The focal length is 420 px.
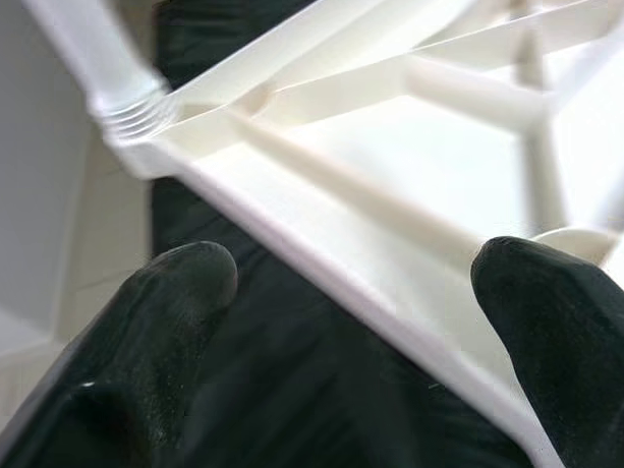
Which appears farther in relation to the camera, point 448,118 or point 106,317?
point 448,118

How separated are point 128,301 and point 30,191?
0.938 m

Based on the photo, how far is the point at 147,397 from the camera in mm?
62

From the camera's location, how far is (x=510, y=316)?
87 millimetres

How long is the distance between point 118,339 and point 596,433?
7.3 cm

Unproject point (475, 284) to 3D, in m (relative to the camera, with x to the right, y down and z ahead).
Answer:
(0.041, 0.013, 0.103)

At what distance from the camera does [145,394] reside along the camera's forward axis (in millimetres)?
62

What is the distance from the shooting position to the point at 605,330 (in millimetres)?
61

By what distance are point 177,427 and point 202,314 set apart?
0.070ft

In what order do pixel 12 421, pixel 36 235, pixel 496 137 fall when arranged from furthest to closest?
pixel 36 235, pixel 496 137, pixel 12 421

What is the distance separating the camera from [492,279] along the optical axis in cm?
9.3

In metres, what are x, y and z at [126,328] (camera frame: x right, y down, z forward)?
(-0.028, 0.014, 0.063)

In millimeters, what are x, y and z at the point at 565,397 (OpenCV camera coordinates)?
(42, 27, 67)

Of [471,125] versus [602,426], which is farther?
[471,125]

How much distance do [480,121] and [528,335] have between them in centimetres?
14.4

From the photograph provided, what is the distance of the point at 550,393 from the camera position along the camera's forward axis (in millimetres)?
71

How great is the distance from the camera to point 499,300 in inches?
3.61

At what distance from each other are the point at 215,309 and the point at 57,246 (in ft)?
3.028

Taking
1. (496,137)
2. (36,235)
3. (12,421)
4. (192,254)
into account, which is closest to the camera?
(12,421)

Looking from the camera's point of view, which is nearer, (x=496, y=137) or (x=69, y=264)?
(x=496, y=137)

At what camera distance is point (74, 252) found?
0.880 meters

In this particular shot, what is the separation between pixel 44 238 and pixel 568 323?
3.214 ft

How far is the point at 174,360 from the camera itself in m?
0.071
